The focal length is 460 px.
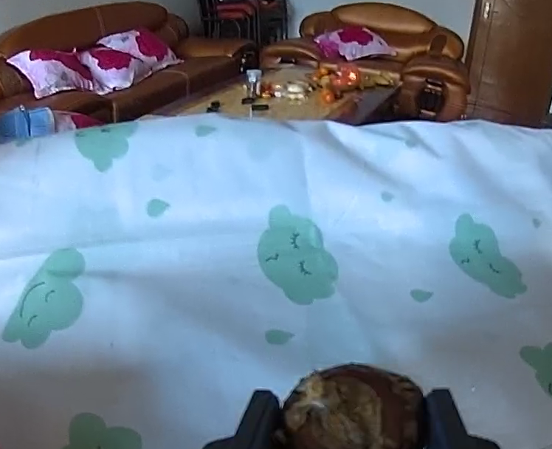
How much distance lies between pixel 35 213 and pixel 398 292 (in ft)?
0.73

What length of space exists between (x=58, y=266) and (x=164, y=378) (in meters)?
0.10

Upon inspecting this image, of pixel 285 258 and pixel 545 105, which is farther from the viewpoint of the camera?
pixel 545 105

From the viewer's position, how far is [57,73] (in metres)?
2.01

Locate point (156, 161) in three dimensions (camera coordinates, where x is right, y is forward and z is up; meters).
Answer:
(-0.075, 0.273, 0.040)

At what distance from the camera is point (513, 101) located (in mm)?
3663

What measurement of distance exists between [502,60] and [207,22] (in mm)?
2656

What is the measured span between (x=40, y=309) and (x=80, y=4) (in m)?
3.26

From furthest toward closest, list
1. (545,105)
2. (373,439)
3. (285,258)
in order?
(545,105) > (285,258) > (373,439)

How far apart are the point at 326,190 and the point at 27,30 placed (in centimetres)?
271.3

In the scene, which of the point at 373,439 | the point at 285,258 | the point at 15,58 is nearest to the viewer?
the point at 373,439

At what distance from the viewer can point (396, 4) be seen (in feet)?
11.91

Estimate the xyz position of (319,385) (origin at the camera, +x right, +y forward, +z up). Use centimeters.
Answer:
(1.0, 10.5, -3.9)

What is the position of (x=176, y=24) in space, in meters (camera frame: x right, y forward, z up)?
(-0.850, 3.378, 1.639)

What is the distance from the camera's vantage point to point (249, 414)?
0.331 feet

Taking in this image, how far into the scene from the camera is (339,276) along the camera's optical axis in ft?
0.82

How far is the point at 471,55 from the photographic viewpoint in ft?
11.89

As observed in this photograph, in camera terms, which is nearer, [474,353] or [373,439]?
[373,439]

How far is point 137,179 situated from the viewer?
0.27m

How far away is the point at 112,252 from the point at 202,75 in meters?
2.71

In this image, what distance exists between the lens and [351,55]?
122.22 inches

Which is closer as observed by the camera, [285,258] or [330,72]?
[285,258]

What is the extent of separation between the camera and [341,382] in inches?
4.15
